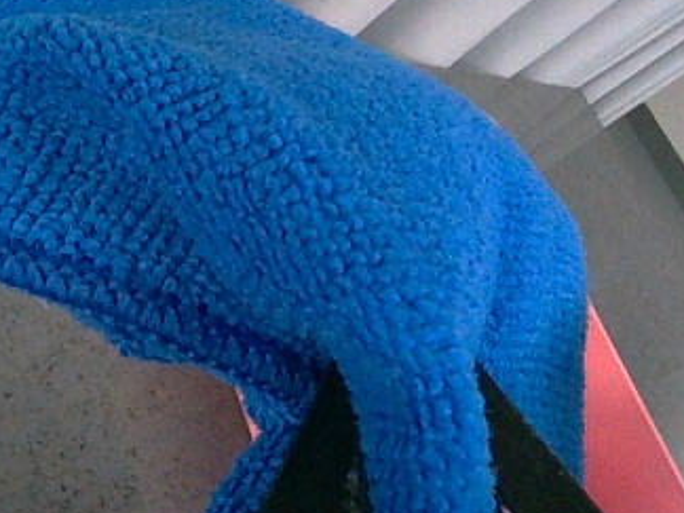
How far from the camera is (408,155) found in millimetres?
101

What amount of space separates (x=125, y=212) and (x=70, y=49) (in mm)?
21

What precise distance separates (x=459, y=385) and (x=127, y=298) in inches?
1.64

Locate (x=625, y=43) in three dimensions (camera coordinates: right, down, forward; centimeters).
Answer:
(34.0, -25.6, 100.5)

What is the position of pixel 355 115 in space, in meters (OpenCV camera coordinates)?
(0.002, -0.018, 0.106)

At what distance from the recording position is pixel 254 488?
8.9 cm

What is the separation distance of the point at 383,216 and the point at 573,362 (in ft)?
0.19

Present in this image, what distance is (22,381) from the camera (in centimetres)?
40.8

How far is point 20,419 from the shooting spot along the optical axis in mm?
397

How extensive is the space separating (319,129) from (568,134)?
0.99 m

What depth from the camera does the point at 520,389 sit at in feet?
0.38

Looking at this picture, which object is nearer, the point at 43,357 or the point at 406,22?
the point at 43,357

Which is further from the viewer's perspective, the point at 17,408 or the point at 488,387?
the point at 17,408

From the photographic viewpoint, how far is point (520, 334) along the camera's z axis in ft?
0.39

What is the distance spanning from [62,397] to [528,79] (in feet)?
2.57

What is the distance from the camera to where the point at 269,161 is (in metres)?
0.09

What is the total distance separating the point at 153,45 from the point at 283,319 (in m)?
0.04

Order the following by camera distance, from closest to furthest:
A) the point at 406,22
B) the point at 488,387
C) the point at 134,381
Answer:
the point at 488,387
the point at 134,381
the point at 406,22

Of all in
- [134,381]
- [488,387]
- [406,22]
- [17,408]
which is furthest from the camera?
[406,22]

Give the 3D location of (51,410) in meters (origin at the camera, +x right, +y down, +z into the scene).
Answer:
(-0.141, 0.075, 0.410)

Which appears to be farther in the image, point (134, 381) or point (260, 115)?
point (134, 381)

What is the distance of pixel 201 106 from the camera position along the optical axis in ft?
0.30

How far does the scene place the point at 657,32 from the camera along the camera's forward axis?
100.6cm
